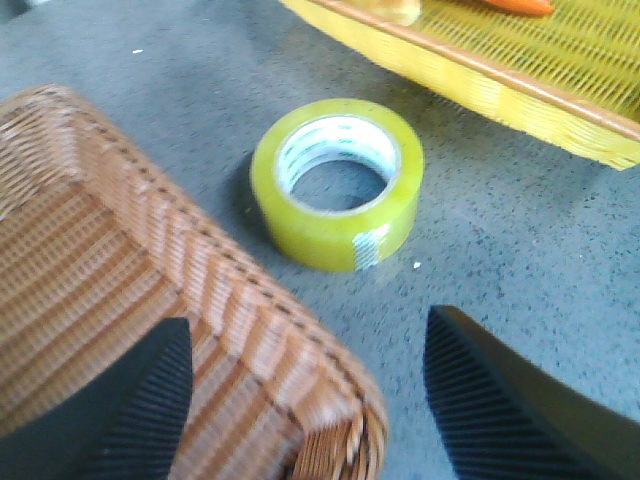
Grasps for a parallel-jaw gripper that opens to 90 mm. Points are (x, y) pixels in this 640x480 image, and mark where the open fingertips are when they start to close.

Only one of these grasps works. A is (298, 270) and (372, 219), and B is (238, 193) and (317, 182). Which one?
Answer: B

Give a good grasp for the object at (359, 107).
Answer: [[373, 181], [434, 172]]

